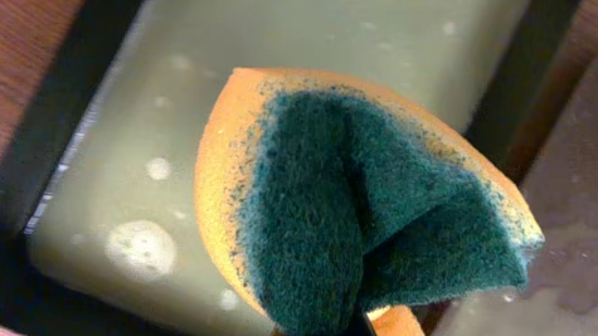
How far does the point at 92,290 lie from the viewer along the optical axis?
0.677 feet

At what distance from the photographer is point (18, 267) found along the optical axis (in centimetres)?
19.6

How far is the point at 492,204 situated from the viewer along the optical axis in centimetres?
7.8

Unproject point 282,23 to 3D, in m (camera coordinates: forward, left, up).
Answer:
(0.209, 0.008, 0.073)

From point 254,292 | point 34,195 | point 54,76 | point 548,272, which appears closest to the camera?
point 254,292

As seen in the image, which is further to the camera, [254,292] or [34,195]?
[34,195]

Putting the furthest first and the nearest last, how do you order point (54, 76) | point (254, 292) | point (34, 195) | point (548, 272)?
point (548, 272), point (34, 195), point (54, 76), point (254, 292)

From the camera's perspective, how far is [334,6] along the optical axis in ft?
0.69

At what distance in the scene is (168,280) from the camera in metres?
0.21

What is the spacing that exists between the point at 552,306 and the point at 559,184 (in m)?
0.07

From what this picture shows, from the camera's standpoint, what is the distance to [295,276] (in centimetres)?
7.2

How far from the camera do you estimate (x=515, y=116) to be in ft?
0.61

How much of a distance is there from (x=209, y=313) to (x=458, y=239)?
0.543 ft

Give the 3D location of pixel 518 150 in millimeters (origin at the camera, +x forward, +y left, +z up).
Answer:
(223, -124, 10)

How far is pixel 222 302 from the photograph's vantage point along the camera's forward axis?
213 millimetres

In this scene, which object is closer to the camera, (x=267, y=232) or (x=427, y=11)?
(x=267, y=232)

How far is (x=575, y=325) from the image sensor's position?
22.9 cm

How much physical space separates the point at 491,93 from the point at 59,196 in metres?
0.22

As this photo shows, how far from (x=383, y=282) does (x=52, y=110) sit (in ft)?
0.52

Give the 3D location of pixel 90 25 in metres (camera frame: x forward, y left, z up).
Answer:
(0.173, 0.085, 0.058)

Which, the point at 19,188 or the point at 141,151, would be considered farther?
the point at 141,151

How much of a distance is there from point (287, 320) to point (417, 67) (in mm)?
177
